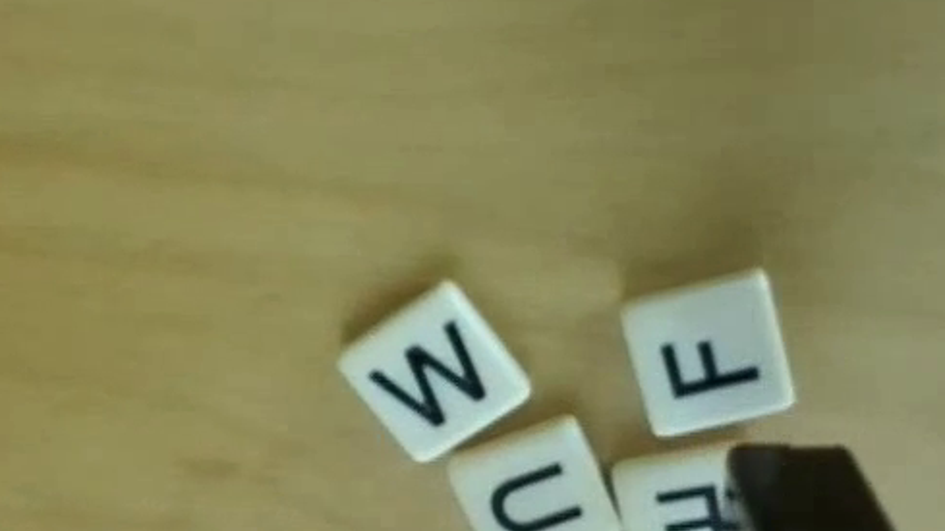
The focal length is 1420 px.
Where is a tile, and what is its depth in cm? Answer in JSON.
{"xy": [702, 331], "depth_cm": 17.8}
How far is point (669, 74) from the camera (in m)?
0.169
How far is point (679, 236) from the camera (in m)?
0.177
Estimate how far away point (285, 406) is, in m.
0.190
